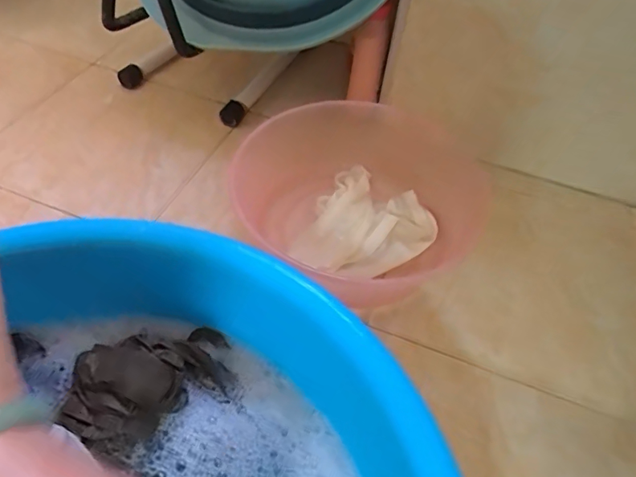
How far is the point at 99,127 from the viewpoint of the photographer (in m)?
0.721

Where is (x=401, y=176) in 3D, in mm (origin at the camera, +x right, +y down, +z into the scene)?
(120, -89, 674)

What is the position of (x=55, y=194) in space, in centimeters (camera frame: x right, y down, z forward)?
(-34.9, -5.8, 62.7)

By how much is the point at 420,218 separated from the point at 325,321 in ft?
1.015

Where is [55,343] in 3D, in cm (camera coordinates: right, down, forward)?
(-22.4, 8.9, 40.2)

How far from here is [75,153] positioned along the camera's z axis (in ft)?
2.214

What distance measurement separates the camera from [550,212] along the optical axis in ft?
2.225

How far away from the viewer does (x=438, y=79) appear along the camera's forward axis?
0.711m

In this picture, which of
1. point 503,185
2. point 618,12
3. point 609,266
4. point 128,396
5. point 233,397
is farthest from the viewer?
point 503,185

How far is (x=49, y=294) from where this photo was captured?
0.402 m

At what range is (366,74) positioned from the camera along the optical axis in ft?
2.402

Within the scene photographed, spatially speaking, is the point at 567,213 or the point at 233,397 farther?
the point at 567,213

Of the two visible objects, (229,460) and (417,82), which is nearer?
(229,460)

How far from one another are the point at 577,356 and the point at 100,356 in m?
0.483

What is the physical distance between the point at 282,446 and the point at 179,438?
0.080 m

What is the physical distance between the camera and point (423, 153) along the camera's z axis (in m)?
0.666

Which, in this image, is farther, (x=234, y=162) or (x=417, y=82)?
(x=417, y=82)

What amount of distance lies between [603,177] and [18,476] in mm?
788

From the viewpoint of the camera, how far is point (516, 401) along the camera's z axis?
0.486m

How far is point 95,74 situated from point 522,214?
0.722 m

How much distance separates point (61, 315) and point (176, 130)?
0.397m

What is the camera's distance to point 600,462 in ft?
1.491

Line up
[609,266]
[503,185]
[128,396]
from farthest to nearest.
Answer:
[503,185] → [609,266] → [128,396]
